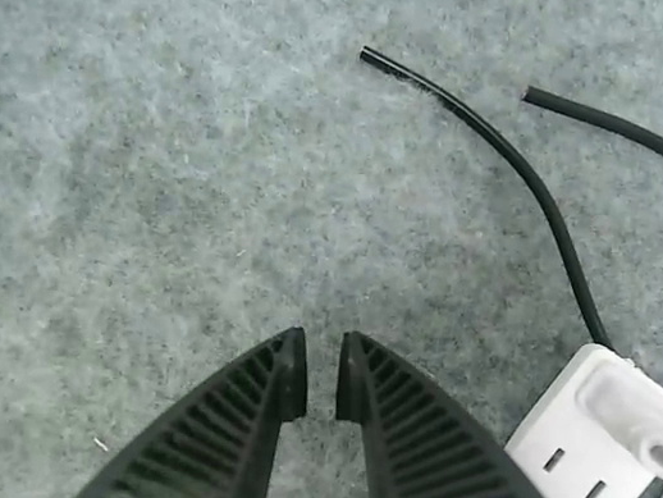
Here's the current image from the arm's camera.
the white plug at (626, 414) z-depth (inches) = 6
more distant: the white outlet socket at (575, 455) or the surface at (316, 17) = surface at (316, 17)
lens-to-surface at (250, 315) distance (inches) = 6
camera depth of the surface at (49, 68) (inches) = 7
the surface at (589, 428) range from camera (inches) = 6
